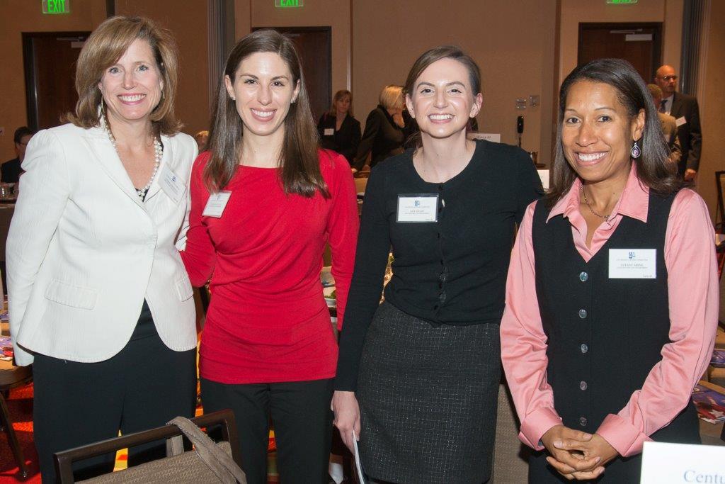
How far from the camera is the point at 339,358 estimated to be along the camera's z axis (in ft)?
6.20

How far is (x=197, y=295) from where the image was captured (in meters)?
3.43

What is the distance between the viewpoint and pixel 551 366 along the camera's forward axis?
1627 millimetres

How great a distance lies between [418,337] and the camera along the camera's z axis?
1.76 m

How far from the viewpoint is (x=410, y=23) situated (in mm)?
10461

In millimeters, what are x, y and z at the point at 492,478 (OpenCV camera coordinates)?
(401, 730, 2129)

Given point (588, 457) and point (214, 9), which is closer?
point (588, 457)

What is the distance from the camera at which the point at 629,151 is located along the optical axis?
1568mm

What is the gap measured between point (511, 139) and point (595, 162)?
9.20m

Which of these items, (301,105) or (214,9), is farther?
(214,9)

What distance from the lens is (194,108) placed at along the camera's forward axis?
9.97 meters

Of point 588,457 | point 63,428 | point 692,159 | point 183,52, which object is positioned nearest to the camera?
point 588,457

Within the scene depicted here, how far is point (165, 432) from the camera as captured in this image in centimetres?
141

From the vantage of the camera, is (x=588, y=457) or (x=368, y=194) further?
(x=368, y=194)

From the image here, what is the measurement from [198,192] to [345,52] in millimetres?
8506

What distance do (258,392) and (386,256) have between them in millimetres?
536

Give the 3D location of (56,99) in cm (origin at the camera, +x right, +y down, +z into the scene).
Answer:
(-459, -213, 1032)

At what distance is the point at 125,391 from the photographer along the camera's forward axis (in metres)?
1.88

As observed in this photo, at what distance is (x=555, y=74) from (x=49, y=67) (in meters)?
7.49

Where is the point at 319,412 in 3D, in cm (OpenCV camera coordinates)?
(-12, 48, 196)

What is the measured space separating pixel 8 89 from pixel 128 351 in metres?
9.67

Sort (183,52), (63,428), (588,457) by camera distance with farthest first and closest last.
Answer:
(183,52)
(63,428)
(588,457)

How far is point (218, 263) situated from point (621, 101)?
46.1 inches
